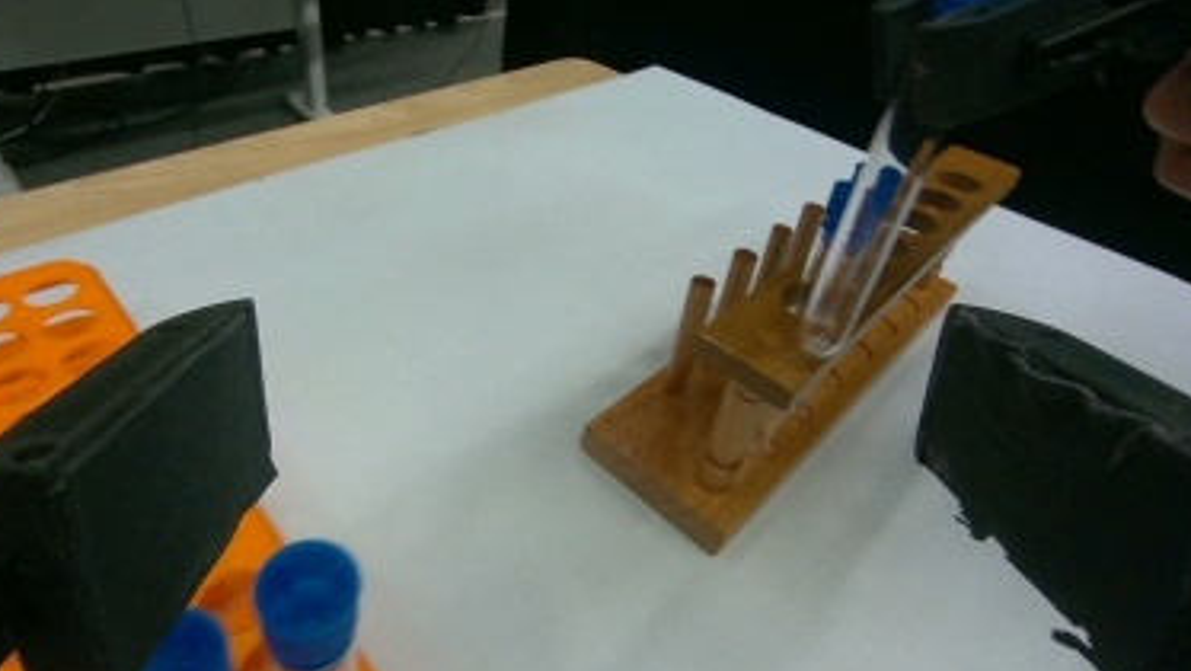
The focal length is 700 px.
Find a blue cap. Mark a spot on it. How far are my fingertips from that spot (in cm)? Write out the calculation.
Where the fingertips would meet: at (586, 350), depth ≈ 11.4 cm
Blue cap: at (308, 583), depth ≈ 10.8 cm
Ahead = object depth − fingertip depth = 10.8 − 11.4 = -0.6 cm
Right of the fingertips ≈ -4.4 cm
Down from the fingertips ≈ 3.6 cm
Straight-line distance = √(ahead² + right² + down²) = √((-0.6)² + (-4.4)² + 3.6²) = 5.7 cm
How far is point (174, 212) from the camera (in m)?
0.393
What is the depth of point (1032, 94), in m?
0.150
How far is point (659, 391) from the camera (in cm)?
29.7
